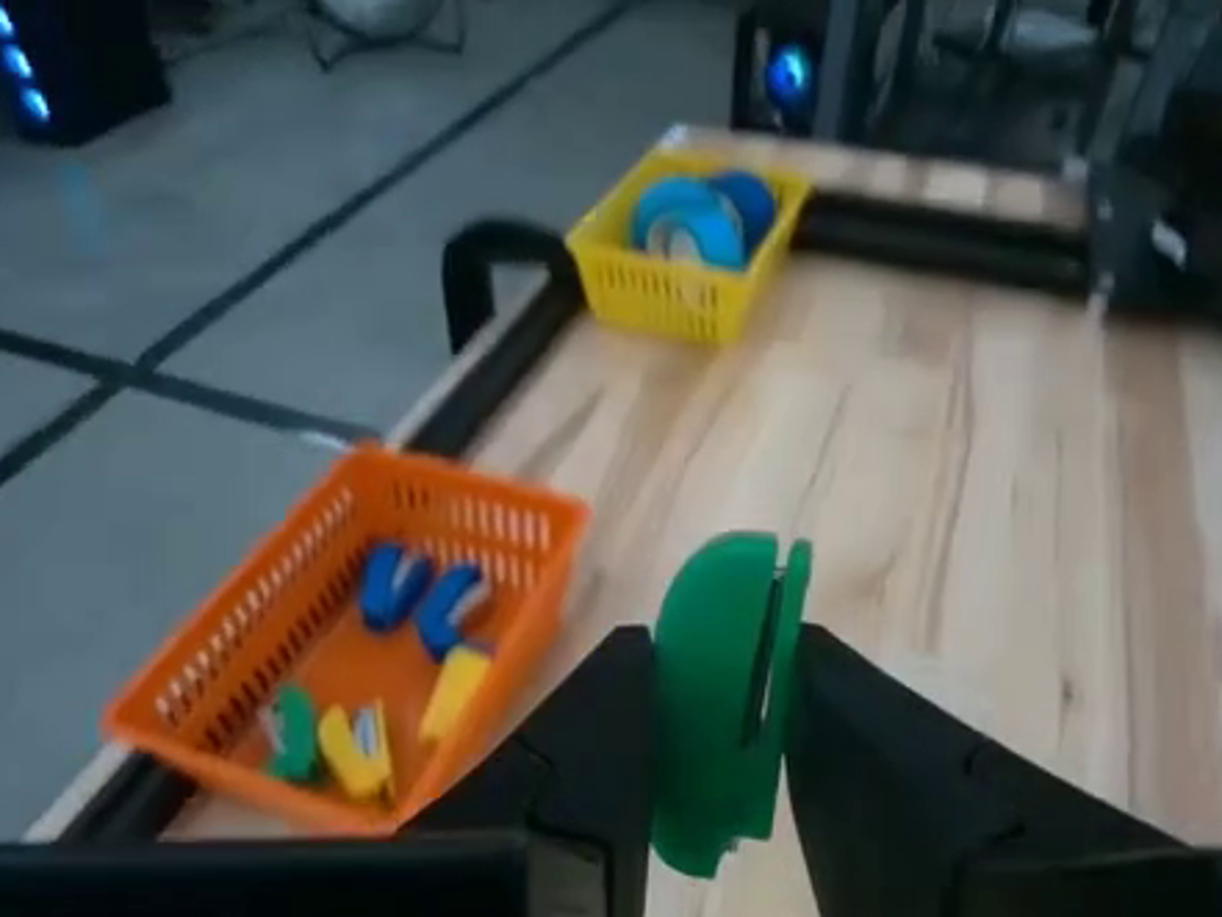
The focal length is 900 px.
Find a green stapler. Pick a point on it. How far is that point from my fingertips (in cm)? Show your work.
Where the fingertips would meet: pixel (729, 664), depth ~ 11.0 cm
Green stapler: pixel (724, 696), depth ~ 10.3 cm
Ahead = object depth - fingertip depth = 10.3 - 11.0 = -0.7 cm
Right of the fingertips ~ -0.1 cm
Down from the fingertips ~ 0.3 cm
Total distance = sqrt(ahead**2 + right**2 + down**2) = sqrt((-0.7)**2 + (-0.1)**2 + 0.3**2) = 0.8 cm
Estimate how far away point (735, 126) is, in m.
2.40
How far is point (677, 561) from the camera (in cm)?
41.3
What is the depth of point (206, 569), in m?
1.55
